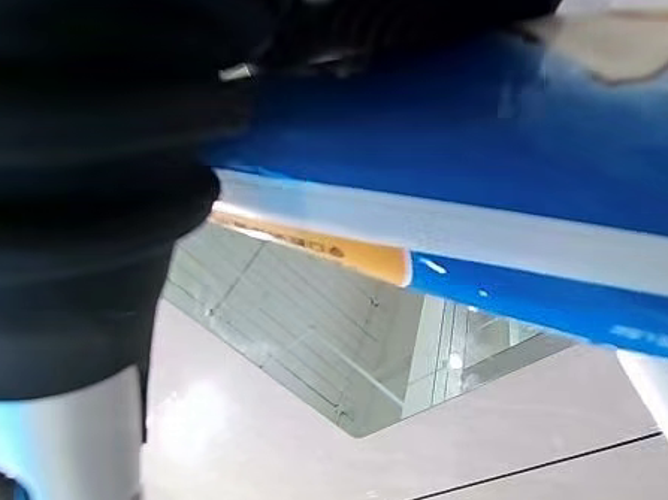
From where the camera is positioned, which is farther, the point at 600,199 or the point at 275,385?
the point at 275,385

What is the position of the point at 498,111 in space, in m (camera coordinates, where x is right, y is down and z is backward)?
(0.023, -0.020, -0.070)

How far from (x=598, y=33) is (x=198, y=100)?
59mm

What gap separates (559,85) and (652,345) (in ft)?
0.126

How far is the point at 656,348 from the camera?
6.6 cm

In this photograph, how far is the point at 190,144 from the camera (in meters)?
0.067

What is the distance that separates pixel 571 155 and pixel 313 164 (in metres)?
0.038

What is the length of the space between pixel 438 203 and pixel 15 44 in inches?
2.16

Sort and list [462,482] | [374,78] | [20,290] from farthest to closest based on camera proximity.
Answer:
[462,482]
[374,78]
[20,290]

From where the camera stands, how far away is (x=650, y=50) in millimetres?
67

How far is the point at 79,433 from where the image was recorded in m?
0.077

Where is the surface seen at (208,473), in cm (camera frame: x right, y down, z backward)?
(-23.8, 42.3, -84.9)

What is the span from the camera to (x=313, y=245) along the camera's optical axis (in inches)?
3.44

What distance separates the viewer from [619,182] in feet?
0.208

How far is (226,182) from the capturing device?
0.269ft

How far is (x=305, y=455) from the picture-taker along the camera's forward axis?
28.45 inches

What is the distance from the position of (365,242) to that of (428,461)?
25.81 inches

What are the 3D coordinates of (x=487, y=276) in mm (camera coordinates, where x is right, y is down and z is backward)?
(24, 4, -74)

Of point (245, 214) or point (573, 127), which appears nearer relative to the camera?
point (573, 127)

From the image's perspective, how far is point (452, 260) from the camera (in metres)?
0.077

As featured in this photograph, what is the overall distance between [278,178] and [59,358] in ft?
0.143

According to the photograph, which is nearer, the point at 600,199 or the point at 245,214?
the point at 600,199

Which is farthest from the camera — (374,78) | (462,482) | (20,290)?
(462,482)
